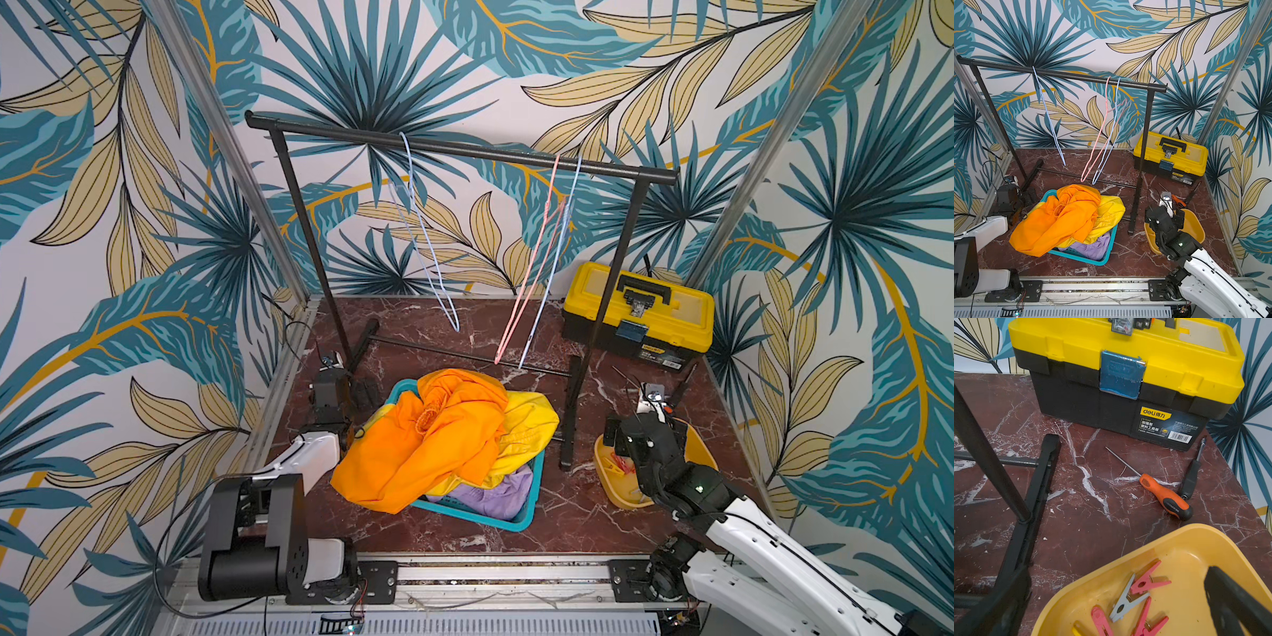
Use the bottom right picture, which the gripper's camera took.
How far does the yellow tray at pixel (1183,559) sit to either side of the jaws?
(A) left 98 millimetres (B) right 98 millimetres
B
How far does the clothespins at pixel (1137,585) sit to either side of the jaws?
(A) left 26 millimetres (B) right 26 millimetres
B
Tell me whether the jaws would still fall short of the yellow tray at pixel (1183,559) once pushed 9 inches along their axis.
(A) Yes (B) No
B
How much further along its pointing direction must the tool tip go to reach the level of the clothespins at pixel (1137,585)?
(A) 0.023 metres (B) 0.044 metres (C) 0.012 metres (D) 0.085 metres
D
